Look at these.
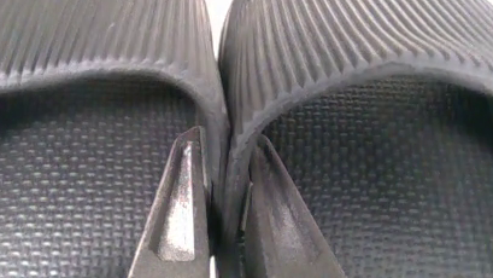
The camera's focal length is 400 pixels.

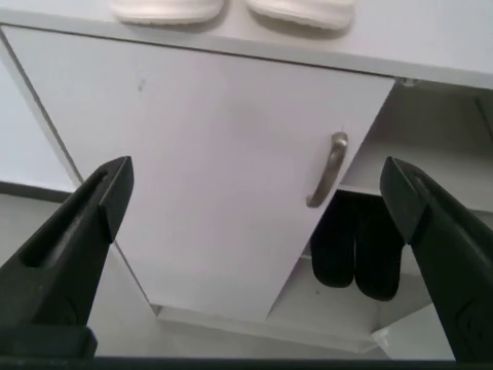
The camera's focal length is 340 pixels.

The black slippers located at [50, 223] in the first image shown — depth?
10.7 centimetres

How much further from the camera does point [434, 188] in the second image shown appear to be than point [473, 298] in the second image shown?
2.3 centimetres

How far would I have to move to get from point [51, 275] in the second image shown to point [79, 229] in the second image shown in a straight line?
1.6 centimetres

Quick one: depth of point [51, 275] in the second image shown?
7.1 centimetres

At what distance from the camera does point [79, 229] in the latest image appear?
8.5 centimetres

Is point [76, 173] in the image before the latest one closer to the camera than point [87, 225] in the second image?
no

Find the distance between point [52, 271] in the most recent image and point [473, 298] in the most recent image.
9.6 centimetres

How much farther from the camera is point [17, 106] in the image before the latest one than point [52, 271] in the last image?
5.5 centimetres

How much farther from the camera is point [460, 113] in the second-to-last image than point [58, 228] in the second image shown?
6.0 centimetres

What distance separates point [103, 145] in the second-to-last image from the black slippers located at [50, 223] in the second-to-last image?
3.0 centimetres

